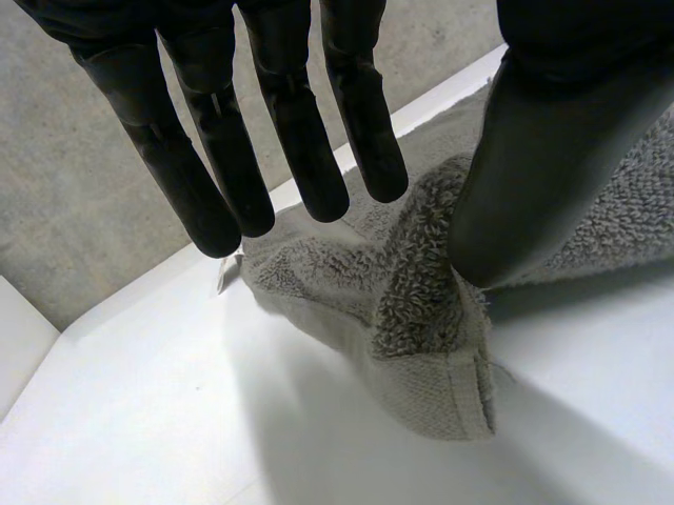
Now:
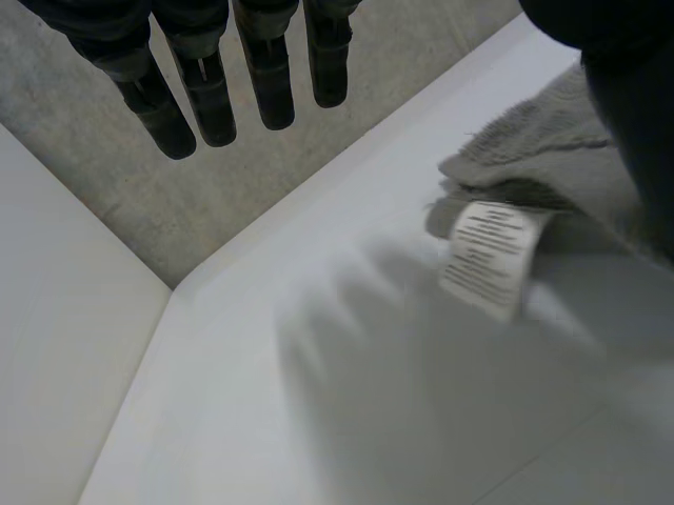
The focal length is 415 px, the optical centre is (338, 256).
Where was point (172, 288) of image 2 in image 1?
[60, 330]
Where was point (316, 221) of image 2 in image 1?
[199, 279]
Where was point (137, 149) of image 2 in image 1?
[36, 194]
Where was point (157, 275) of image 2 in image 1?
[46, 316]
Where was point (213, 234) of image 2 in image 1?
[110, 278]
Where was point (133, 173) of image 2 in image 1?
[29, 216]
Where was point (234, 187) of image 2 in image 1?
[135, 236]
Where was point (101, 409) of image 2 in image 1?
out of view
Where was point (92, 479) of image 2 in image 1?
out of view
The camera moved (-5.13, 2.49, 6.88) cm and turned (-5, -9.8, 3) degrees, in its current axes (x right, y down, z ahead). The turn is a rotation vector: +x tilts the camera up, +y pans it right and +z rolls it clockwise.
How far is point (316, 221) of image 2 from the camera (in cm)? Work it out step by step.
Same point in image 1: (199, 279)
Lens distortion: small
Without the rotation = (199, 279) rotated by (5, 9.8, -3) degrees = (275, 248)
Shift in x = 275 - 316 = -41 px
Pixels from centre = 275 - 338 = -63 px
Depth = (focal length · move right - pixels from centre · move ahead) / shift = (415 · (-5.13) - (-63) · 6.88) / (-41) = (-2128.95 - (-433.44)) / (-41) = -1695.51 / (-41) = 41.4 cm
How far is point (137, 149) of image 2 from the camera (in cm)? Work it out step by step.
Same point in image 1: (36, 194)
Lens distortion: small
Without the rotation = (36, 194) rotated by (5, 9.8, -3) degrees = (127, 177)
Shift in y = 177 - 149 = 28 px
Pixels from centre = 177 - 256 = -79 px
Depth = (focal length · move down - pixels from centre · move ahead) / shift = (415 · 2.49 - (-79) · 6.88) / 28 = (1033.35 - (-543.52)) / 28 = 1576.87 / 28 = 56.3 cm
